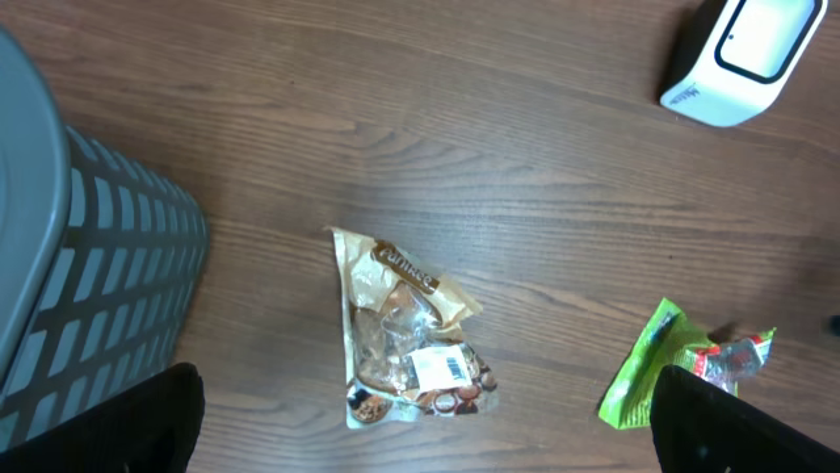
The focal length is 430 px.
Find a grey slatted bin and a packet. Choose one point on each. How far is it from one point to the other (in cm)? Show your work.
Grey slatted bin: pixel (103, 227), depth ≈ 20.9 cm
Packet: pixel (418, 375), depth ≈ 39.2 cm
Difference across the image ≈ 20.2 cm
Depth difference = 39.2 − 20.9 = 18.3 cm
Distance = √(difference across the image² + depth difference²) = √(20.2² + 18.3²) = 27.3 cm
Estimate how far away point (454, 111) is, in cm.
43.6
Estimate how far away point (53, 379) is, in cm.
20.6
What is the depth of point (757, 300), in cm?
46.5
